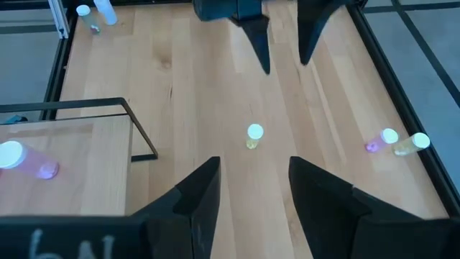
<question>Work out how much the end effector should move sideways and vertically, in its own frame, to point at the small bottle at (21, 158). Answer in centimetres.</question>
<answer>21.2 centimetres left, then 5.1 centimetres down</answer>
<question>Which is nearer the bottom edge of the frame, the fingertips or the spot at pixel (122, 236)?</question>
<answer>the spot at pixel (122, 236)</answer>
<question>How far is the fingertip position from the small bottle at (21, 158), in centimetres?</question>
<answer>24.0 centimetres</answer>
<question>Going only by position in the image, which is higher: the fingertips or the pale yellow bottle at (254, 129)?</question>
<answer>the pale yellow bottle at (254, 129)</answer>
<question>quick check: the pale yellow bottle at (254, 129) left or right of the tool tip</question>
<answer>right</answer>
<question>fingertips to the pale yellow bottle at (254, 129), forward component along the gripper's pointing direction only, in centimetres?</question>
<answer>27.8 centimetres</answer>
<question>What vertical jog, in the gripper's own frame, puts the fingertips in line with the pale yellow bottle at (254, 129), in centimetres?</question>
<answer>9.0 centimetres down</answer>
